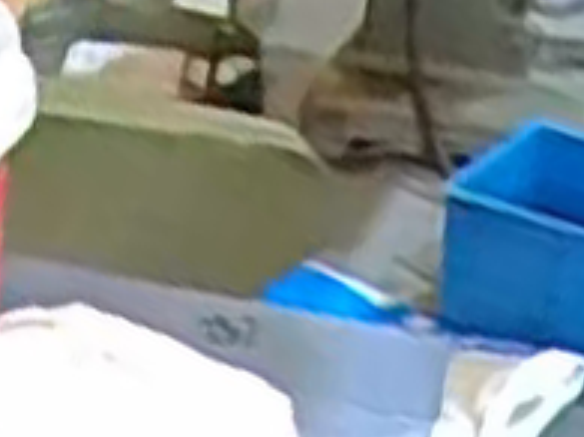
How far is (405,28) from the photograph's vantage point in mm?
2867

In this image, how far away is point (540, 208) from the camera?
2479 mm

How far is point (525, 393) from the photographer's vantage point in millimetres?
2245

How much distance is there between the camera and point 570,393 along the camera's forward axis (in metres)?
2.289

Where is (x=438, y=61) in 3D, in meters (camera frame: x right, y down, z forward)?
(0.218, -0.233, 2.939)

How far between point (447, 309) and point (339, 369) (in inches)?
68.03

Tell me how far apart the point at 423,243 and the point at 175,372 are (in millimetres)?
1926

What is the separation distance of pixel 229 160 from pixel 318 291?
1.455 feet

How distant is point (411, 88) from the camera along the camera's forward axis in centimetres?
293.0

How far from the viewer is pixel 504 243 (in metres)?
2.417

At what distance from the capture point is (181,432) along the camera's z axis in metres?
0.652

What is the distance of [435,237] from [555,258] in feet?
0.681

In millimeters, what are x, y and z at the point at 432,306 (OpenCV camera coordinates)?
(179, 113, 2515)

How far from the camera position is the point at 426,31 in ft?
9.542

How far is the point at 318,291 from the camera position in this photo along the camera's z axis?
90.69 inches

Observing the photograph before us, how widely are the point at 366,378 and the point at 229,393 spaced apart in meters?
0.146

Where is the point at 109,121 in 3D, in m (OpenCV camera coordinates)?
(-0.171, -0.091, 1.844)
